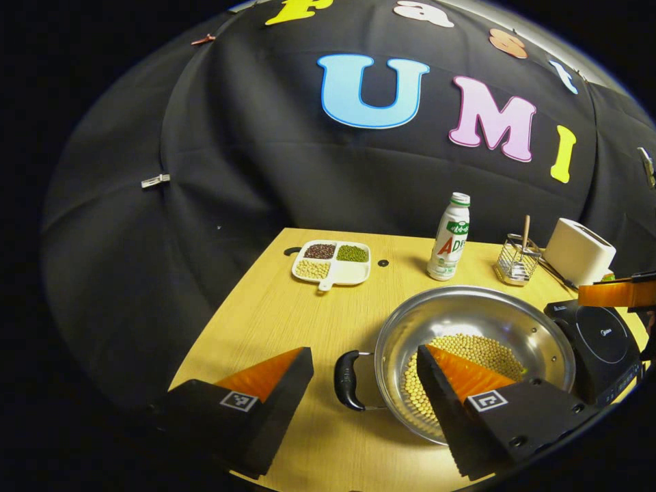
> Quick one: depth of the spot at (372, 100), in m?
Somewhere near 0.482 metres.
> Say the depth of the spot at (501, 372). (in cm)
Roughly 18.2 centimetres from the viewpoint.
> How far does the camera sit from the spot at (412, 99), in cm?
46.6 centimetres or so.
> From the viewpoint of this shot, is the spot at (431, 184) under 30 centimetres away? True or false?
false
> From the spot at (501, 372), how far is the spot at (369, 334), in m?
About 0.218 metres.
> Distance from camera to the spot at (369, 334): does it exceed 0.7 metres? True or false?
false
